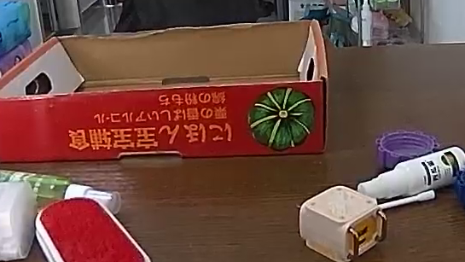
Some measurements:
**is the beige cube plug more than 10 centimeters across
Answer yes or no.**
no

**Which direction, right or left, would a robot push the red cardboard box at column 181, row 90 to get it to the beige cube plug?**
right

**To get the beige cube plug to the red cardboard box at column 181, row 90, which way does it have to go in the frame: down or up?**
up

